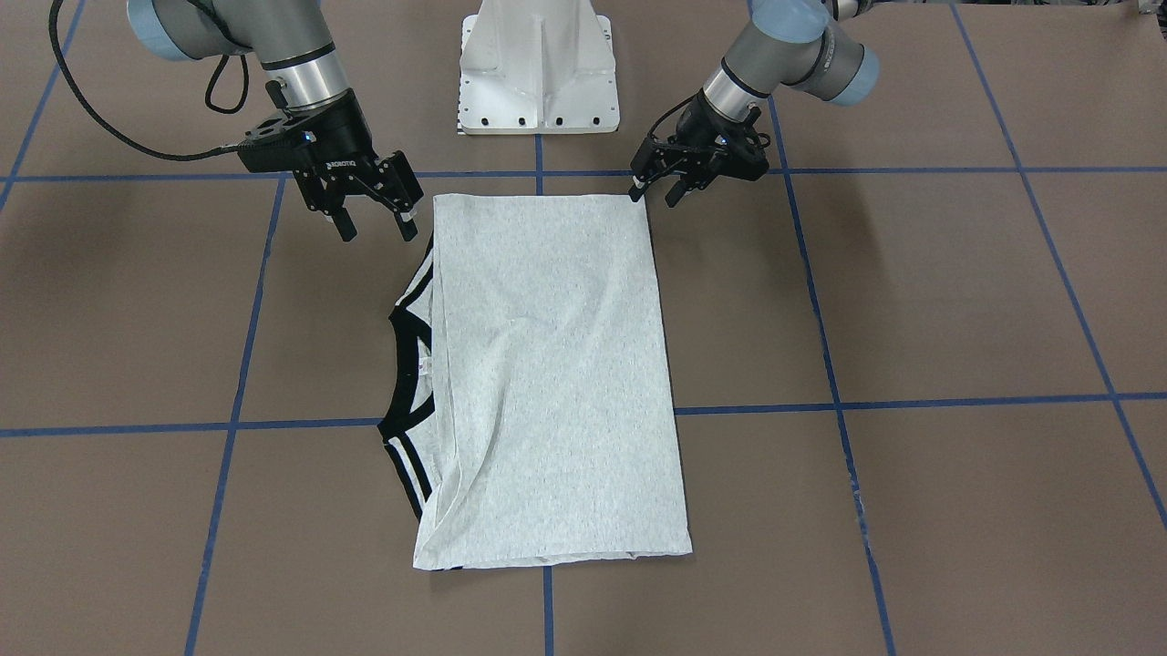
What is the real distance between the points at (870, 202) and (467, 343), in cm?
67.2
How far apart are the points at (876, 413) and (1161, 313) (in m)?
0.49
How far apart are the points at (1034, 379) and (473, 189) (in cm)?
86.0
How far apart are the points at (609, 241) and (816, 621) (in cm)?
56.9
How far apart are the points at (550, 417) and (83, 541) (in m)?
0.57
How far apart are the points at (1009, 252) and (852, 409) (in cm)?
39.3
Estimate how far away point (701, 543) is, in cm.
77.7
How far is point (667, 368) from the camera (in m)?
0.86
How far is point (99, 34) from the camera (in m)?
1.08
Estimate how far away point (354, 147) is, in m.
0.68
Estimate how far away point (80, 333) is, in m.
0.85
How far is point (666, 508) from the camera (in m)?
0.77
